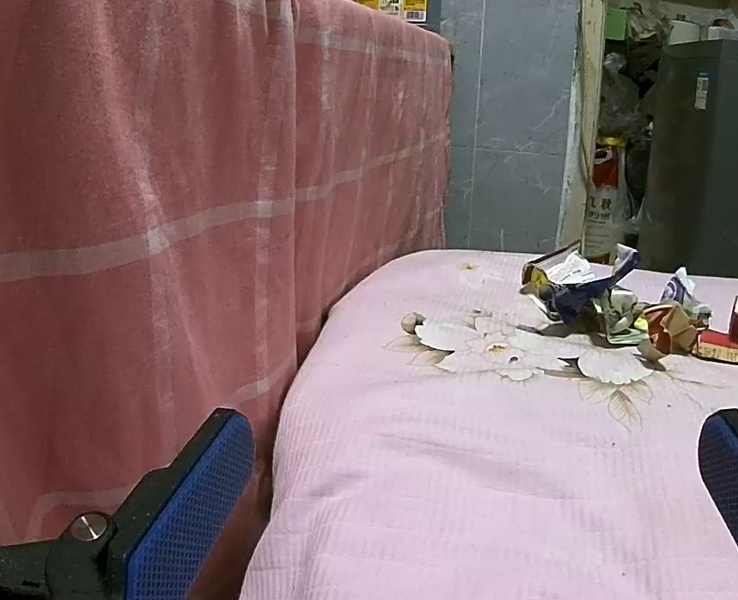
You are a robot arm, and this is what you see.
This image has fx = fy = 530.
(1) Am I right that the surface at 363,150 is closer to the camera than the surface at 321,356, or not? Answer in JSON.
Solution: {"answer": false}
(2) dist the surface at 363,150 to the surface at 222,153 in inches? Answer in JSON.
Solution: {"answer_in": 8.8}
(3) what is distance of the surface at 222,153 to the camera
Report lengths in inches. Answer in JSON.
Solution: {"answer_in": 9.6}
